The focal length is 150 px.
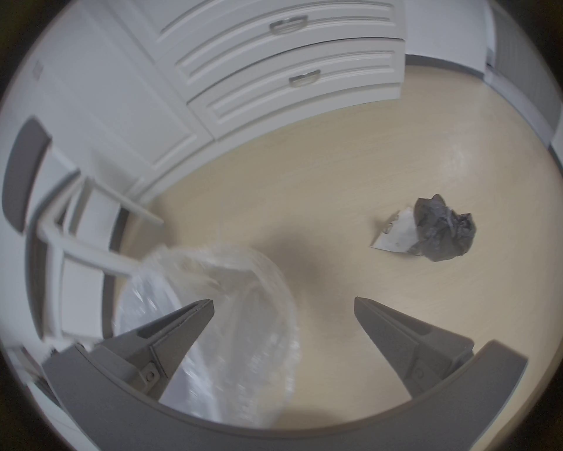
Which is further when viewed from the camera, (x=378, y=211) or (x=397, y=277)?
(x=378, y=211)

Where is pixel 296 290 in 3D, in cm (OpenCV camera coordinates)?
(3.2, 13.8, 30.9)

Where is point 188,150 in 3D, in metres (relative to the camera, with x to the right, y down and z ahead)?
(-0.398, -0.323, 0.550)

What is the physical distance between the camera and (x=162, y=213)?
63.2 centimetres

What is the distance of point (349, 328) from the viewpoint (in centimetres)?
24.6

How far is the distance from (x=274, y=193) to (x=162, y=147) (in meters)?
0.55

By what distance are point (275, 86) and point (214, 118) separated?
245mm

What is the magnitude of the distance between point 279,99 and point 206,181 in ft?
1.39

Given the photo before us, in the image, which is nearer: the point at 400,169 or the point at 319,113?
the point at 400,169

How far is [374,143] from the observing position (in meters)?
0.38

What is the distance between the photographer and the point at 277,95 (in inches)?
16.73

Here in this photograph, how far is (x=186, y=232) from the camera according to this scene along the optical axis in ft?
1.66

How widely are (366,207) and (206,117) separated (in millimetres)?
599

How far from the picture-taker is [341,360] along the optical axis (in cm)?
22.3

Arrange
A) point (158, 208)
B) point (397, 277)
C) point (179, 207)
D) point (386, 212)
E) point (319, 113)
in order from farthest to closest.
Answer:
point (158, 208) > point (179, 207) > point (319, 113) > point (386, 212) > point (397, 277)

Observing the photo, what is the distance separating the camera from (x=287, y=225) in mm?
376

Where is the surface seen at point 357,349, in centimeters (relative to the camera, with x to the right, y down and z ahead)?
(14.5, 23.6, 22.2)

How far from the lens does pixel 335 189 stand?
1.205ft

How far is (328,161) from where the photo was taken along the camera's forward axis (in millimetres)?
408

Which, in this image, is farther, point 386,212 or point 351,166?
point 351,166

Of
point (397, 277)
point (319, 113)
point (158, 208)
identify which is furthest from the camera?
point (158, 208)

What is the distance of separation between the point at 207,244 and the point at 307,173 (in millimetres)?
367

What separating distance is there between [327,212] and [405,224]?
6.79 inches
